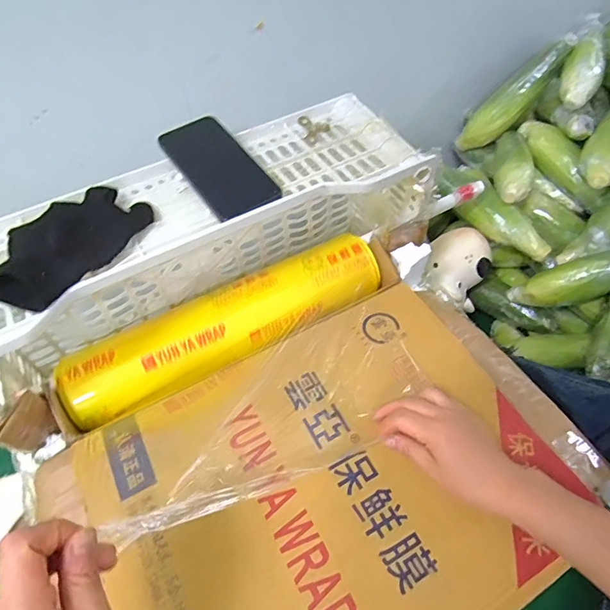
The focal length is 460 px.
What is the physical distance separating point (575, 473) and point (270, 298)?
1.241ft

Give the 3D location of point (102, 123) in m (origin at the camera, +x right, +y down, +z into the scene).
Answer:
(-0.549, -0.492, 1.236)

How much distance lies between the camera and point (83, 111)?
1193 mm

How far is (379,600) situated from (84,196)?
0.463 metres

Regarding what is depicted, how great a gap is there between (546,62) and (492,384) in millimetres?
629

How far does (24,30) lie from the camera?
1108 millimetres

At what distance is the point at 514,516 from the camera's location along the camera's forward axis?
1.237 ft

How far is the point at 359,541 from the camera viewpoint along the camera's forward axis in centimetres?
41.0

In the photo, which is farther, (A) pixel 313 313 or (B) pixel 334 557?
(A) pixel 313 313

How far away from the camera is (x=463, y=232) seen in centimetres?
73.6

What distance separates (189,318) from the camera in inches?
22.04

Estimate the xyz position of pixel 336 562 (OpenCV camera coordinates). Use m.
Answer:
(0.027, 0.227, 0.400)

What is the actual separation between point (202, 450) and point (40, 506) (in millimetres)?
166

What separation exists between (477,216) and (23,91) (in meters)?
1.125

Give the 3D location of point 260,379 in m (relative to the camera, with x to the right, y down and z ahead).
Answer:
(-0.049, 0.082, 0.502)

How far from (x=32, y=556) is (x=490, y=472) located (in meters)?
0.340

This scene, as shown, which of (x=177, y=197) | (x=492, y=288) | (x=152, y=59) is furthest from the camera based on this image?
(x=152, y=59)

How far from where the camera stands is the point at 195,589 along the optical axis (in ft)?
1.284

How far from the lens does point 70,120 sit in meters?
1.177

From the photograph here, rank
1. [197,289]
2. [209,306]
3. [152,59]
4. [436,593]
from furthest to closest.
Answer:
[152,59] → [197,289] → [209,306] → [436,593]

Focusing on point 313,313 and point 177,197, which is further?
point 313,313

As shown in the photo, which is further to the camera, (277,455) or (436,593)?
(277,455)

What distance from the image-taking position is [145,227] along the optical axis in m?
0.459
